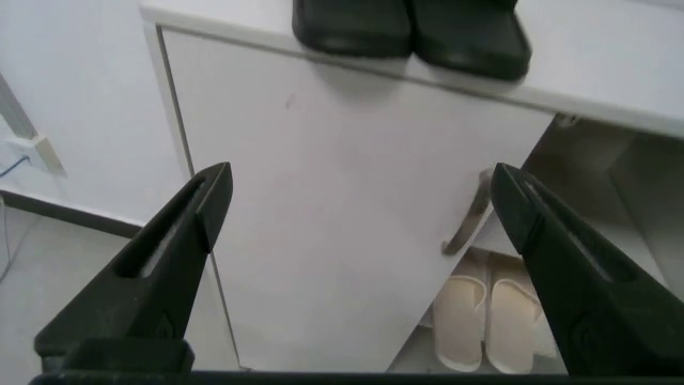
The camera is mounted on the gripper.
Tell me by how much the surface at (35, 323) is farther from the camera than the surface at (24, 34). approximately 31.2 cm
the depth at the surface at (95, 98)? approximately 48.0 cm
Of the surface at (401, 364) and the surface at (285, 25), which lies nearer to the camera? the surface at (285, 25)
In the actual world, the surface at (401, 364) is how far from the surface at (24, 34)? approximately 75.6 cm
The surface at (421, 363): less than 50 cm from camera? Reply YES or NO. NO
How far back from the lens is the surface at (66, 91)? approximately 48.2 cm
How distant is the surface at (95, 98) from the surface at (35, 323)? approximately 59.0 cm
